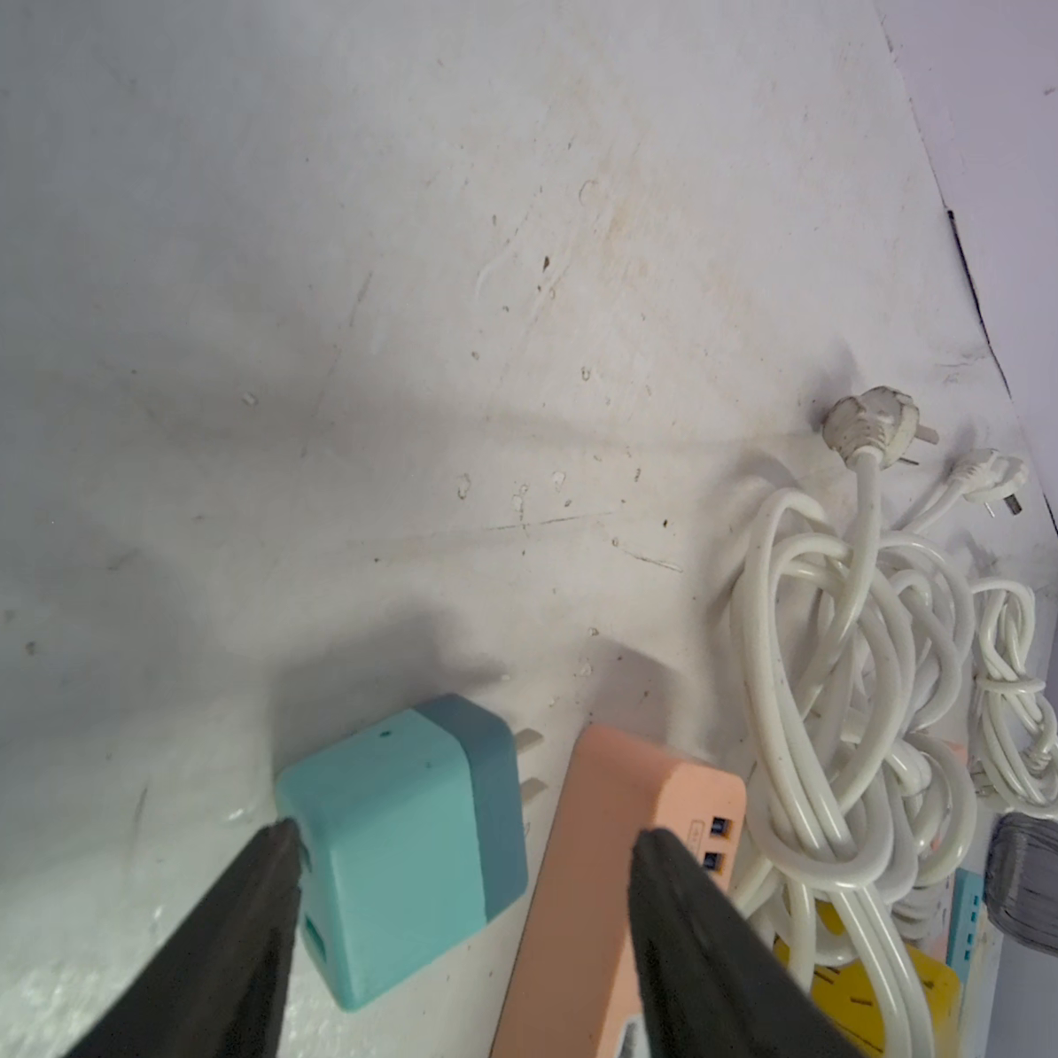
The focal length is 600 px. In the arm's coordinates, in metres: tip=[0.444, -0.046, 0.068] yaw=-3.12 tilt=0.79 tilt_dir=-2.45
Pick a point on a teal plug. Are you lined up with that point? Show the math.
Teal plug: pixel (402, 829)
Going straight down, the gripper lands at: (399, 806)
Error right in the image ≈ 0.001 m
Error up in the image ≈ -0.005 m
Image right, in the arm's axes = (cos(yaw), sin(yaw)) = (cos(-3.12), sin(-3.12)) = (-1.000, -0.022)
Image up, in the arm's axes = (-sin(yaw), cos(yaw)) = (0.022, -1.000)
Move = error right * image right + error up * image up = 0.001 * (-1.000, -0.022) + (-0.005) * (0.022, -1.000) = (-0.001, 0.005) m
Goal = tip + move = (0.444, -0.046) + (-0.001, 0.005) = (0.443, -0.041) m
Distance to move = sqrt((-0.001)^2 + 0.005^2) = 0.005 m
Lined up (within 0.02 m)? 0.005 < 0.02, so yes
